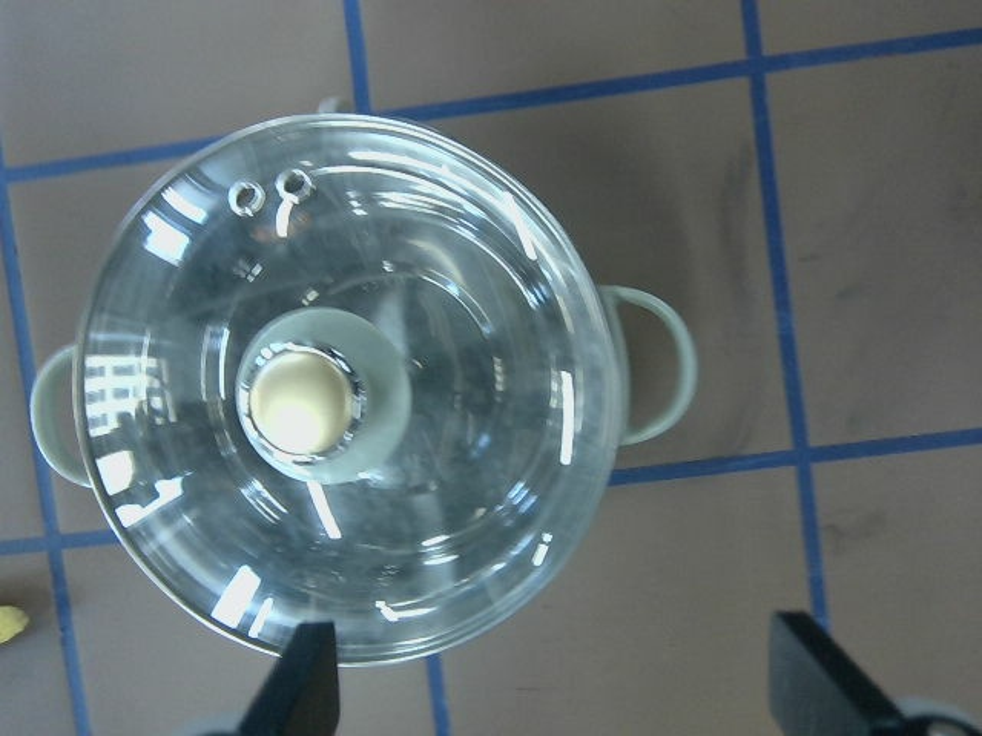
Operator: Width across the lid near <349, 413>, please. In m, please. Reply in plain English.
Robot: The breadth of the lid near <349, 413> is about 0.246m.
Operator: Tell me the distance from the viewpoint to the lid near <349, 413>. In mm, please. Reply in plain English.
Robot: The lid near <349, 413> appears at a camera distance of 264mm.
